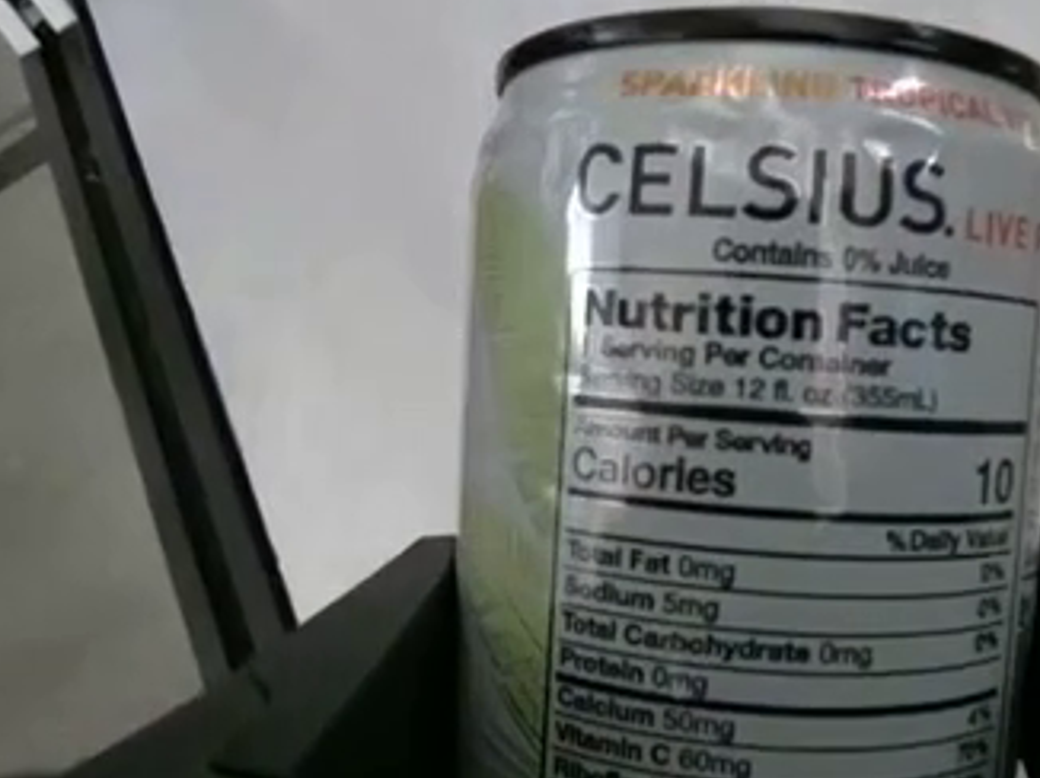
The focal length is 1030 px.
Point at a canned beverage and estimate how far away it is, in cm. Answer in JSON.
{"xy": [751, 479], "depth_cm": 7.7}
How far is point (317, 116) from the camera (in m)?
0.247
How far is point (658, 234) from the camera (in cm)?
7.9
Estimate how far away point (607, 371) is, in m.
0.080
